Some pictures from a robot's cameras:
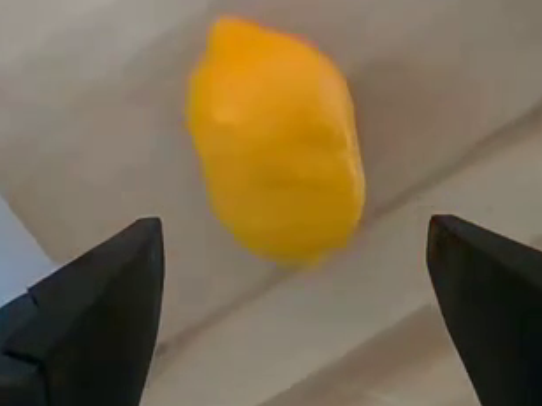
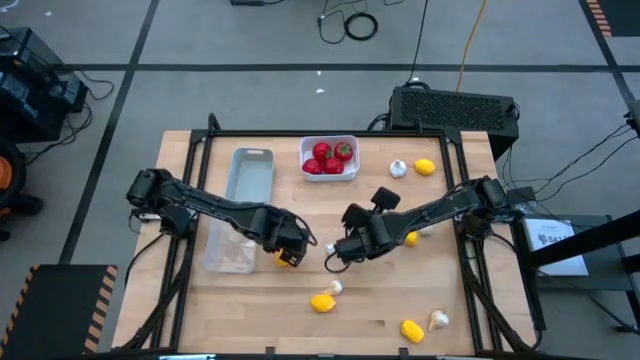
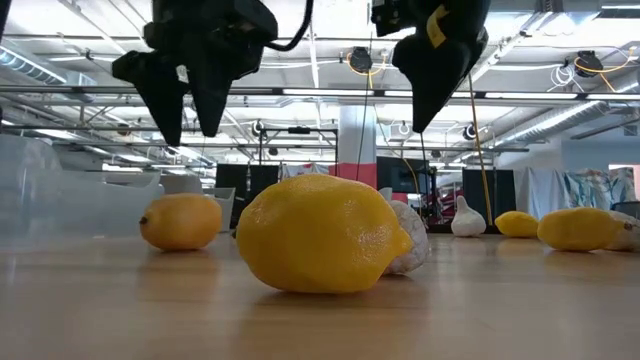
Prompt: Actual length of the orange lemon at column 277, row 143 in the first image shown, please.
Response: 7.2 cm.

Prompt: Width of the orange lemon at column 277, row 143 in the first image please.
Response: 4.5 cm.

